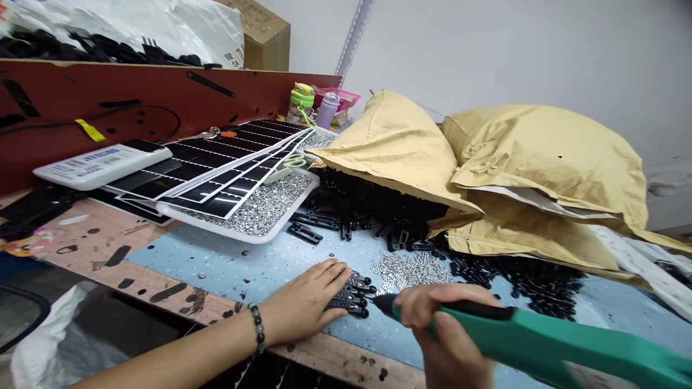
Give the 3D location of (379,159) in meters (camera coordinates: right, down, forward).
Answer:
(0.080, -0.100, 0.356)

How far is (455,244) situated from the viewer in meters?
0.434

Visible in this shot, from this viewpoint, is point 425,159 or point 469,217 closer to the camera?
point 469,217

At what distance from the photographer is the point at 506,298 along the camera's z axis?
1.367 feet

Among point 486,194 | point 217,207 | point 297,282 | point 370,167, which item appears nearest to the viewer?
point 297,282

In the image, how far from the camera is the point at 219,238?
0.297m

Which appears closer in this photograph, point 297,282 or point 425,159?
point 297,282

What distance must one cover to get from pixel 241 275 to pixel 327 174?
30.7 cm

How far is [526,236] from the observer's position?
0.443m

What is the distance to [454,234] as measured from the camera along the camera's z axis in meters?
0.433

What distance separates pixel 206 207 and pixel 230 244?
3.78 inches

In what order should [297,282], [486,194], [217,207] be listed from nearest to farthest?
[297,282] → [217,207] → [486,194]

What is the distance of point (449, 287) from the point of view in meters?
0.140

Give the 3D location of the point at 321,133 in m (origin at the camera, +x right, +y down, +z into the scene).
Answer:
(-0.073, -0.300, 0.619)

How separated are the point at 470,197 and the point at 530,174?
0.155m

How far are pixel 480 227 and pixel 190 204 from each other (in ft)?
2.090

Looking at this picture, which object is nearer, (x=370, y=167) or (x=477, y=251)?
(x=370, y=167)

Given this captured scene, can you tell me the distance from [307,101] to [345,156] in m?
0.466

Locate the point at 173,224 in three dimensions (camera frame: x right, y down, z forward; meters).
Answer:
(-0.290, 0.068, 0.293)

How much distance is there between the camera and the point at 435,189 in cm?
35.7

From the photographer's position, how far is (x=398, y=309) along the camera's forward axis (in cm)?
16.7

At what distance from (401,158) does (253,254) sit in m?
0.384

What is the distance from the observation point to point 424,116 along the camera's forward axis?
0.518 m
